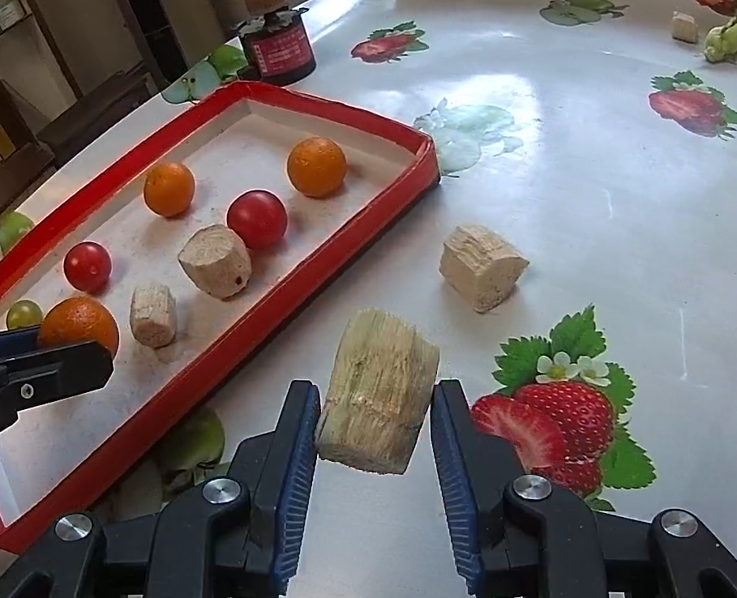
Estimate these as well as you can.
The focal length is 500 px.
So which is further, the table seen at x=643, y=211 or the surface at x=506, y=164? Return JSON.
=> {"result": "surface at x=506, y=164"}
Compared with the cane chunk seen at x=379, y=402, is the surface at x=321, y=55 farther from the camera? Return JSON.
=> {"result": true}
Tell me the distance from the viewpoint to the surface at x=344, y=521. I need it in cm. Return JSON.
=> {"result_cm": 17.2}
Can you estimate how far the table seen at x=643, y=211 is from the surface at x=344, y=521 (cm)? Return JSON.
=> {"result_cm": 20.5}
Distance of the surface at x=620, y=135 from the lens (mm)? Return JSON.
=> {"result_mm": 267}
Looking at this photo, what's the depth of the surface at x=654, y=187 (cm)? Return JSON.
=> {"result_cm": 23.6}
